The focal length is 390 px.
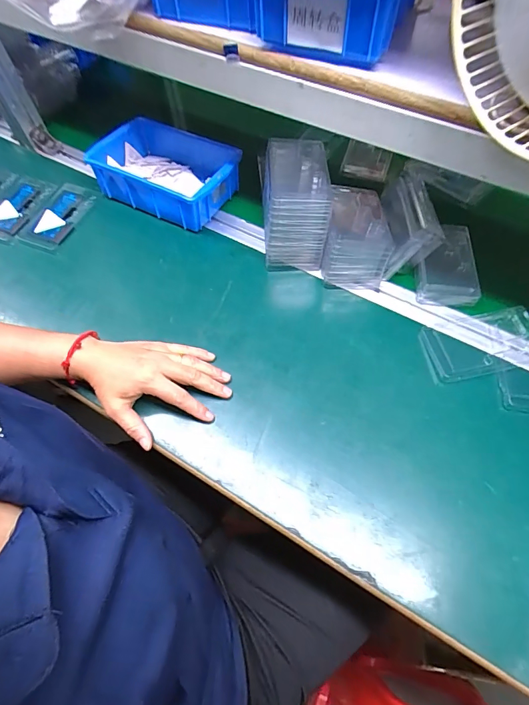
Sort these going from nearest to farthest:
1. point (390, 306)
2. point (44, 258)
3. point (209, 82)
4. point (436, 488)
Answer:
1. point (436, 488)
2. point (209, 82)
3. point (390, 306)
4. point (44, 258)

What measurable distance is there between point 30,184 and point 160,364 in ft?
1.492

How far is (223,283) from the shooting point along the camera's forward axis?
20.71 inches

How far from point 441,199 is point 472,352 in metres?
0.272

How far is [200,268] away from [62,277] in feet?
0.652

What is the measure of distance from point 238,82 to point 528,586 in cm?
57.2

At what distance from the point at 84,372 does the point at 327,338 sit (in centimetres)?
28.4

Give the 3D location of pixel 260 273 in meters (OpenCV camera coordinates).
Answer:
(-0.005, -0.108, 0.534)

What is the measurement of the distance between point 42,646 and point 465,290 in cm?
51.2

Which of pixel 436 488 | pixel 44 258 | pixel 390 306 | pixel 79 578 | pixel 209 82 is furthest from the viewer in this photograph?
pixel 44 258

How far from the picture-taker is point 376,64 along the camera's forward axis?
1.162ft

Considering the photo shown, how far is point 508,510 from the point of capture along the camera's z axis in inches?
15.26

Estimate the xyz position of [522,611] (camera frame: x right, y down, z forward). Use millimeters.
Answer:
(229, 230, 347)

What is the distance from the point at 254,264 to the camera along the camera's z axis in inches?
21.37

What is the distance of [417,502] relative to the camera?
1.294 feet

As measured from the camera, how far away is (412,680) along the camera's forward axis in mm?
757

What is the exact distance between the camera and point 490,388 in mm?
439

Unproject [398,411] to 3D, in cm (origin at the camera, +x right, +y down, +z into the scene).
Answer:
(14.9, 6.6, 43.5)

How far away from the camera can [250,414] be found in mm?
445

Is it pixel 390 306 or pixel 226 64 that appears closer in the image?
pixel 226 64

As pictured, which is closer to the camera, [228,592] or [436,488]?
[436,488]

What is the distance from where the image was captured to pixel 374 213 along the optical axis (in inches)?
19.94

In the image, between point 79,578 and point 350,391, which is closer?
point 79,578
